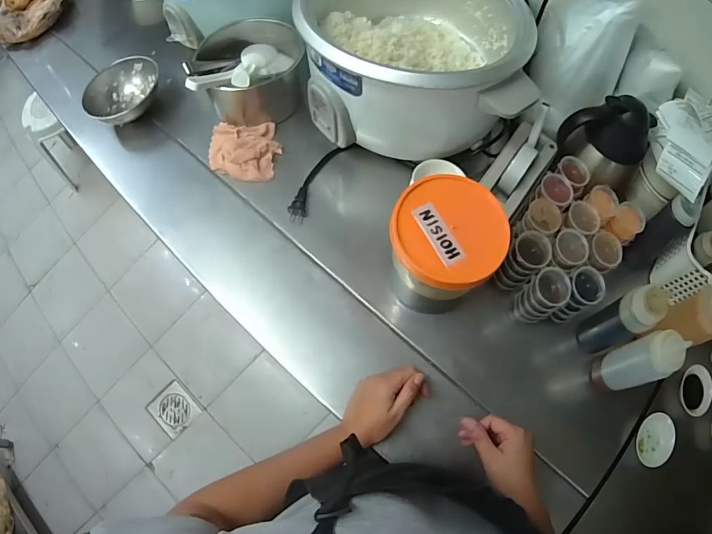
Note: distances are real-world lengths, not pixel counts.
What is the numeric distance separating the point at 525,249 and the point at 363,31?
15.75 inches

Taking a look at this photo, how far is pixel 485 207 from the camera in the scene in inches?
20.11

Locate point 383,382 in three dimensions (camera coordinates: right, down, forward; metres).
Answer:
(0.036, 0.144, 0.531)

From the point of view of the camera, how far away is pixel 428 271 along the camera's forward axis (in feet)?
1.609

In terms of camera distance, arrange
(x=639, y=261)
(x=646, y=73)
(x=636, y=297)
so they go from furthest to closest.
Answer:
(x=639, y=261) > (x=646, y=73) > (x=636, y=297)

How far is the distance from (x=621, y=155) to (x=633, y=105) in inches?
3.08

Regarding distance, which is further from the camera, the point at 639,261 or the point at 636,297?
the point at 639,261

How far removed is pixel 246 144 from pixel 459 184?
0.378 metres

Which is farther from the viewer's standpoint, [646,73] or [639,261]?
[639,261]

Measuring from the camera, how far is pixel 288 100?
73.5cm

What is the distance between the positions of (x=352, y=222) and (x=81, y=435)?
1311mm

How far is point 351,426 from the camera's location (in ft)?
1.720

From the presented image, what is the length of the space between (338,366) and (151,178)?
19.12 inches

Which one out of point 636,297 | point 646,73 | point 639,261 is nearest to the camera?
point 636,297

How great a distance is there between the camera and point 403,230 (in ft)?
1.677

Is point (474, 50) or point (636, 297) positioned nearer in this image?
point (636, 297)

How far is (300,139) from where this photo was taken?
0.746 m

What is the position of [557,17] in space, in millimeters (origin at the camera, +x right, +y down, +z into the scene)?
(349, -410, 588)

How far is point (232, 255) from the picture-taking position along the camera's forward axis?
2.179ft

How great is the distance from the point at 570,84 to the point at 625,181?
17.4 cm

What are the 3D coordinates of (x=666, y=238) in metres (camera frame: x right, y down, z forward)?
(0.518, -0.043, 0.589)

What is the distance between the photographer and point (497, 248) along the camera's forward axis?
0.492 m

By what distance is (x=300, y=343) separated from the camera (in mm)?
609
